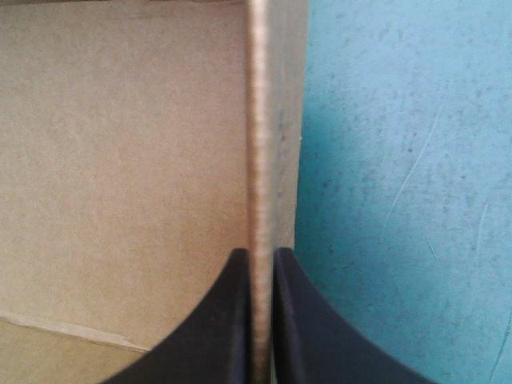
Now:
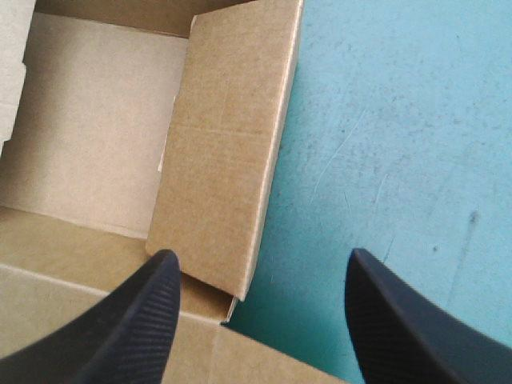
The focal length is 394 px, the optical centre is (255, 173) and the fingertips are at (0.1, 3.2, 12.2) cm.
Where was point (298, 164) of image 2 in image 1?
[353, 205]
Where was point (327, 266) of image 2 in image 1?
[418, 353]
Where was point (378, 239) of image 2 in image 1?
[490, 305]
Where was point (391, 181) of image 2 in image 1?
[496, 214]
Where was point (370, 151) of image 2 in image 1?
[456, 174]
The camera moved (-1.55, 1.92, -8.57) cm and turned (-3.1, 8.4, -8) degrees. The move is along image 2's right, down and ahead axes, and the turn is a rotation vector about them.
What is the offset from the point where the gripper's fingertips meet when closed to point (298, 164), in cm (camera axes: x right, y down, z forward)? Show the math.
In image 1: (353, 205)
Lens distortion: small
With the camera's turn undone = (353, 205) rotated by (3.1, -8.4, 8) degrees = (290, 192)
Disparity in y = 192 - 164 = 28 px
Pixels from centre = 192 - 173 = 19 px
Depth = (focal length * move down - pixels from centre * move ahead) / disparity = (394 * 1.92 - 19 * (-8.57)) / 28 = (756.48 - (-162.83)) / 28 = 919.31 / 28 = 32.8 cm
Right of the camera = (x - centre x) * depth / focal length = (298 - 255) * 32.8 / 394 = 3.6 cm
Down from the camera = (y - centre y) * depth / focal length = (164 - 173) * 32.8 / 394 = -0.7 cm
Offset = (right, down, depth) - fingertips = (3.6, -0.7, 32.8) - (0.1, 3.2, 12.2) = (3.5, -3.9, 20.6) cm
Between the fingers? no
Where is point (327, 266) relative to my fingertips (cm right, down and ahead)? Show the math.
In image 1: (418, 353)
Lens distortion: small
With the camera's turn undone = (418, 353) rotated by (3.1, -8.4, 8) degrees = (328, 336)
Disparity in y = 336 - 266 = 70 px
Pixels from centre = 336 - 173 = 163 px
Depth = (focal length * move down - pixels from centre * move ahead) / disparity = (394 * 1.92 - 163 * (-8.57)) / 70 = (756.48 - (-1396.91)) / 70 = 2153.39 / 70 = 30.8 cm
Right of the camera = (x - centre x) * depth / focal length = (327 - 255) * 30.8 / 394 = 5.6 cm
Down from the camera = (y - centre y) * depth / focal length = (266 - 173) * 30.8 / 394 = 7.3 cm
Offset = (right, down, depth) - fingertips = (5.6, 7.3, 30.8) - (0.1, 3.2, 12.2) = (5.5, 4.1, 18.6) cm
Between the fingers? no
